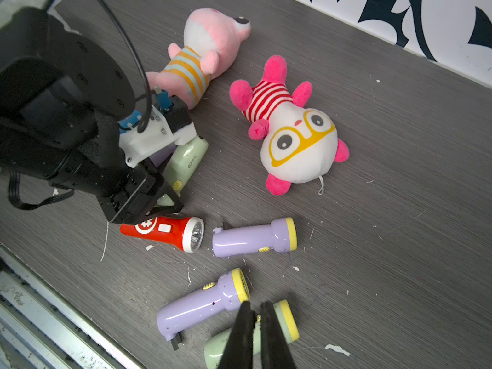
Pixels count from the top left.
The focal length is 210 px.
Measured from the fingertips, the striped doll at column 303, row 146 is 23.0 centimetres away.
In the gripper's forward direction, the gap from the tips to the red flashlight at column 181, row 232 measures 17.4 centimetres.
Lining my fingers up with the red flashlight at column 181, row 232 takes a sideways move of 11.3 centimetres to the left.
